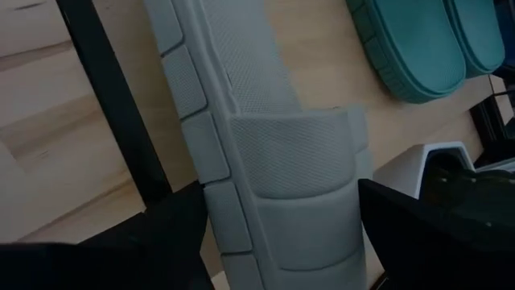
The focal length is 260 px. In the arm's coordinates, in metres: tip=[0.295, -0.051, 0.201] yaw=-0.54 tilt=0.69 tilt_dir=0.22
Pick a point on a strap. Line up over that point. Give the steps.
Strap: pixel (342, 200)
Going straight down, the gripper lands at: (283, 193)
Gap right in the image: about 0.005 m
Gap up in the image: about -0.001 m
Image right, in the arm's axes = (cos(yaw), sin(yaw)) = (cos(-0.54), sin(-0.54)) = (0.858, -0.514)
Image up, in the arm's axes = (-sin(yaw), cos(yaw)) = (0.514, 0.858)
Move = gap right * image right + gap up * image up = 0.005 * (0.858, -0.514) + (-0.001) * (0.514, 0.858) = (0.004, -0.003) m
Goal = tip + move = (0.295, -0.051) + (0.004, -0.003) = (0.299, -0.054) m
Distance to move = sqrt(0.004^2 + (-0.003)^2) = 0.005 m
Already lined up (within 0.02 m)? 0.005 < 0.02, so yes
